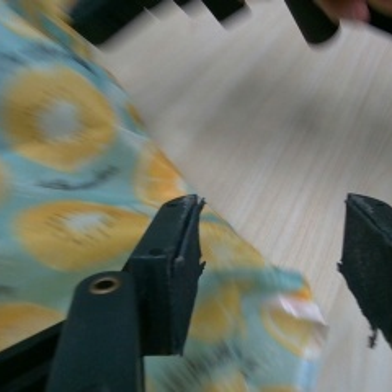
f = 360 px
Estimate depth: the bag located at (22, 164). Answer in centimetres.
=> About 19.3 centimetres.
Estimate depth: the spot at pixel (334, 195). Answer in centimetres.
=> About 22.7 centimetres.
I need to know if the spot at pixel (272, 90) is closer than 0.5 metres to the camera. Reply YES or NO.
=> YES.
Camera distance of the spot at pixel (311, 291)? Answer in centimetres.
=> About 18.8 centimetres.
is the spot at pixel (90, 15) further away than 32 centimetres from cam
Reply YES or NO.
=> NO.
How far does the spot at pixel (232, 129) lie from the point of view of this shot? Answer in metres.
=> About 0.250 metres.
